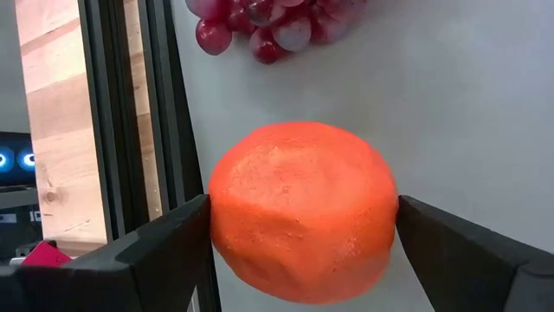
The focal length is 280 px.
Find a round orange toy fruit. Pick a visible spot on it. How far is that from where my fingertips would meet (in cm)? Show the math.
Where the fingertips would meet: pixel (305, 207), depth ≈ 11.0 cm
Round orange toy fruit: pixel (303, 189), depth ≈ 8.8 cm
Ahead = object depth − fingertip depth = 8.8 − 11.0 = -2.2 cm
Right of the fingertips ≈ -0.3 cm
Down from the fingertips ≈ -0.9 cm
Total distance = √(ahead² + right² + down²) = √((-2.2)² + (-0.3)² + (-0.9)²) = 2.4 cm
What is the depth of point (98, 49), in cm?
18.1
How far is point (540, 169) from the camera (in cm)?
10.9
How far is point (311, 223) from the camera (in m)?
0.085
